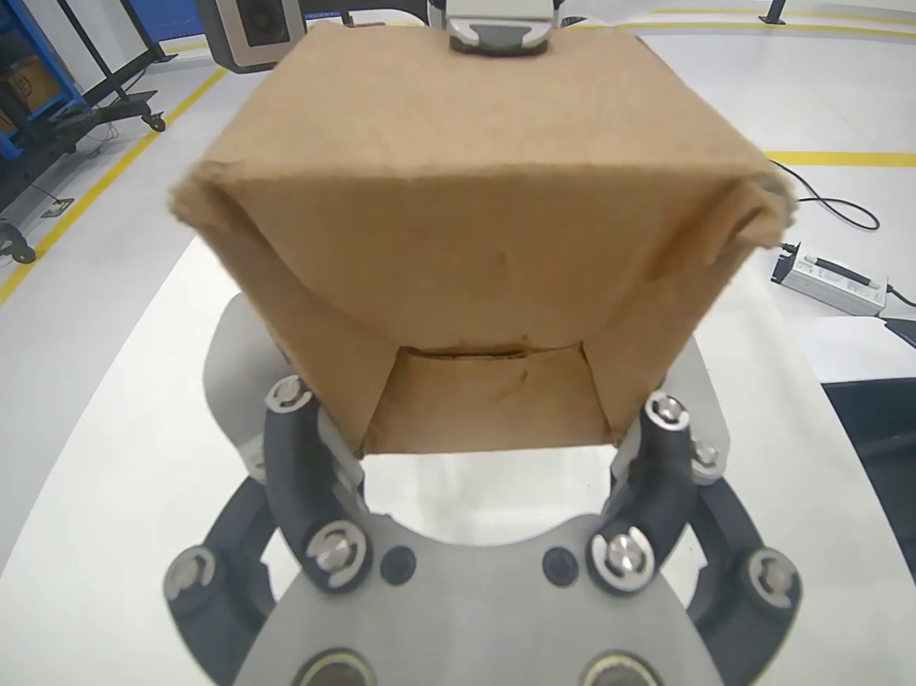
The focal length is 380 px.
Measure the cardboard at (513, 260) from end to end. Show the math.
Physical span ≈ 9.9 cm
Edges: (291, 54), (652, 389)
Apparent span = √((652 − 291)² + (389 − 54)²) = 492 px
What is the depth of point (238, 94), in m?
2.122
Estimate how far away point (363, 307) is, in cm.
6.3
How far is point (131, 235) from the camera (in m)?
1.365
